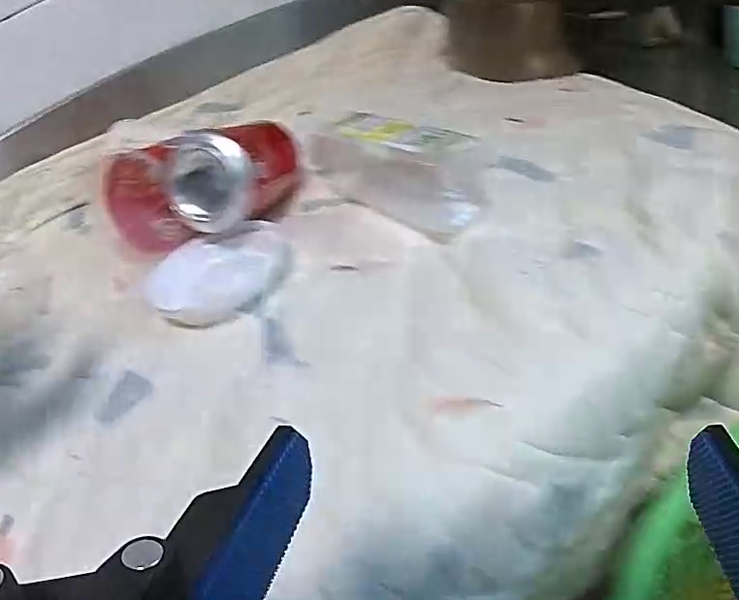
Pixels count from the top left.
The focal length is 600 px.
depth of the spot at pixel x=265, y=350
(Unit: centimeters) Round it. 32 centimeters
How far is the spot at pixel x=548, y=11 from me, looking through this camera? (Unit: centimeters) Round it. 51 centimeters
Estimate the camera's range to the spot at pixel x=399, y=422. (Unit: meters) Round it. 0.25 meters
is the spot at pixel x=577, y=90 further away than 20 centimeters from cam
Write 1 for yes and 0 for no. 1
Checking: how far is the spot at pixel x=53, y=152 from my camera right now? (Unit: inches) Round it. 21 inches
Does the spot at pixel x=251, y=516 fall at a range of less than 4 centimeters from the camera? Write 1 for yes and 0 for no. 0
